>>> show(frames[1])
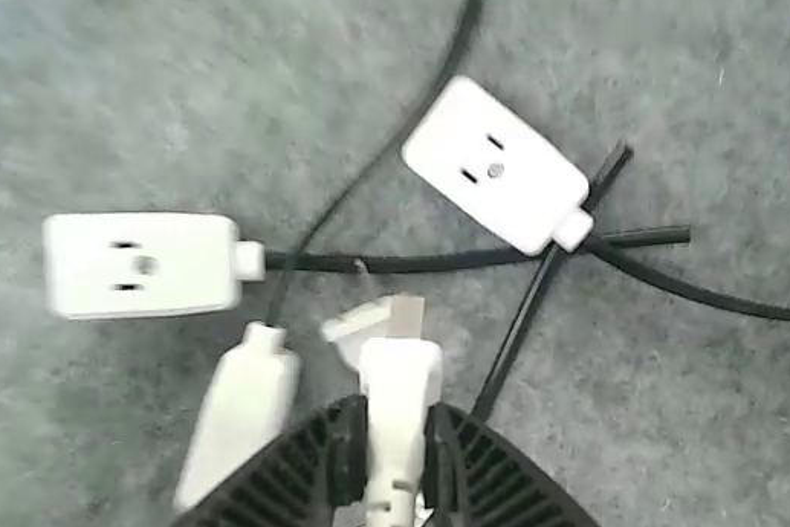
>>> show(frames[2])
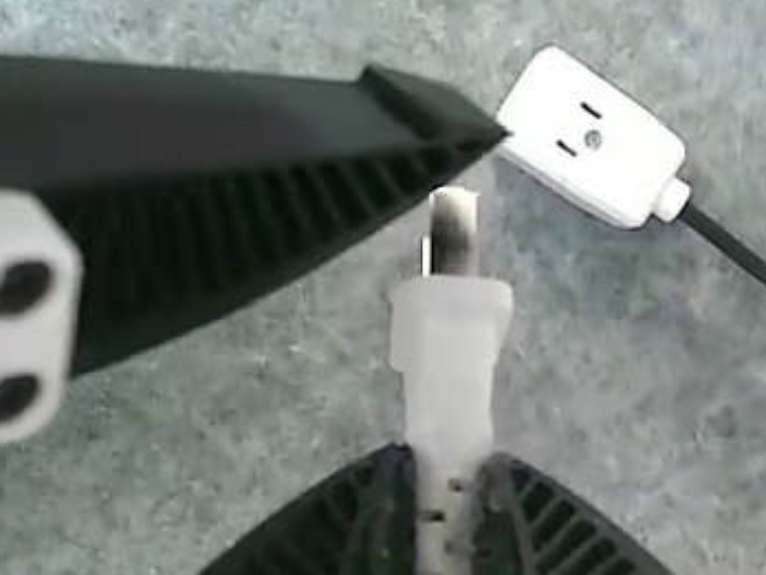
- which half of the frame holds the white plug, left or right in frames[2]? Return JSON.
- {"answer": "right"}
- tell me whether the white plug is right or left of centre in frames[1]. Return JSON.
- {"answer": "left"}
